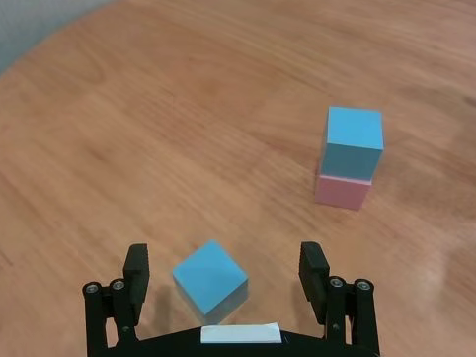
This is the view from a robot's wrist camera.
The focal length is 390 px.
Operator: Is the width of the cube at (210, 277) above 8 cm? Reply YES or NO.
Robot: NO.
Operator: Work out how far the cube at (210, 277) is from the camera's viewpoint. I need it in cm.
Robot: 20.3
